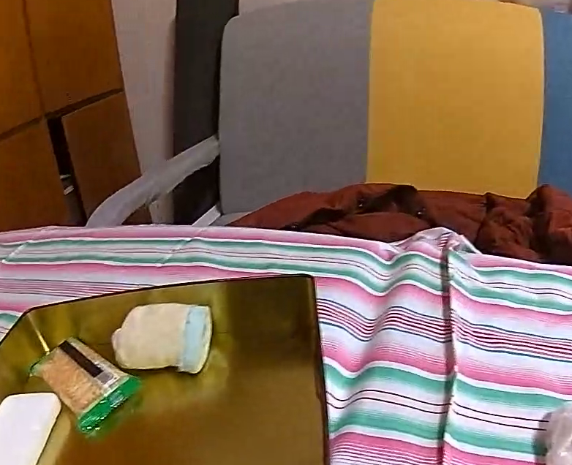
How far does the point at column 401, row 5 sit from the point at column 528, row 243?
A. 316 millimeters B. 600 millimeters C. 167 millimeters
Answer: B
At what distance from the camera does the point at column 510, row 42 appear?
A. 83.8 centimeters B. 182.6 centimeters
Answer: A
